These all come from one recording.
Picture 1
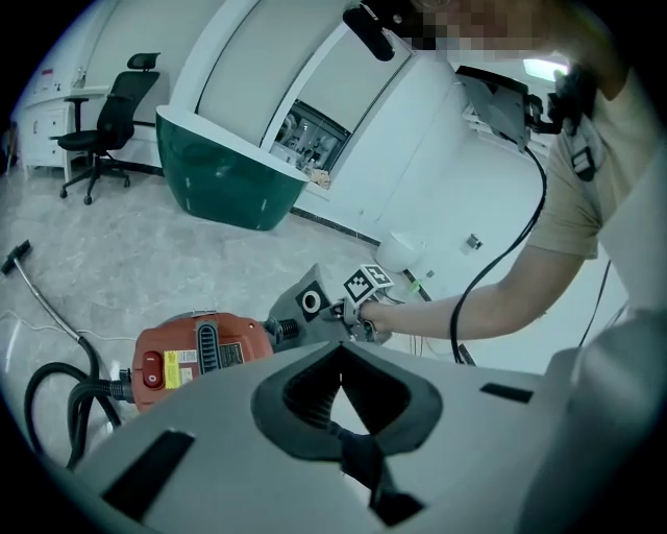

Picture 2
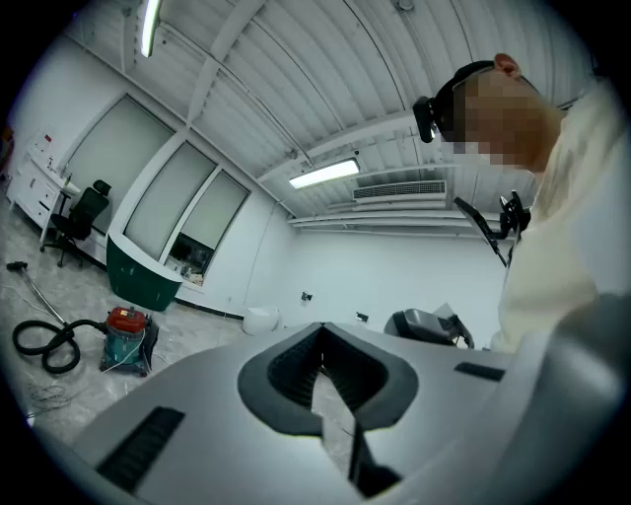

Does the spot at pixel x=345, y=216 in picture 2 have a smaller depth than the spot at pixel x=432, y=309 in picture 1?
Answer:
No
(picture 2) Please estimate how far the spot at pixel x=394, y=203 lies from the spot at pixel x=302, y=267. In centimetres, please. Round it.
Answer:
Around 216cm
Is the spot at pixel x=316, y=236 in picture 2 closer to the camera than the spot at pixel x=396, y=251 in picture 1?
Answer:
No
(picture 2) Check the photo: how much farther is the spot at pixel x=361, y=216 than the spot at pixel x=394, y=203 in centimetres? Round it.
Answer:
Around 36cm
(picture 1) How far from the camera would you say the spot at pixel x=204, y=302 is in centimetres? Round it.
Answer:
Around 60cm
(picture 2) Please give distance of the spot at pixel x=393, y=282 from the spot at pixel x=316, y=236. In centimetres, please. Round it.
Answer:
Around 194cm
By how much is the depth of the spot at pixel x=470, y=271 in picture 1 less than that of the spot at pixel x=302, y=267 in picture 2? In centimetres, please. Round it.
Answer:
153cm
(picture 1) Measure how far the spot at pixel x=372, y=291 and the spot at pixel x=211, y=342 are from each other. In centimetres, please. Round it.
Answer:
Around 28cm
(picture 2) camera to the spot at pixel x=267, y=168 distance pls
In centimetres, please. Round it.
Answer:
Around 252cm
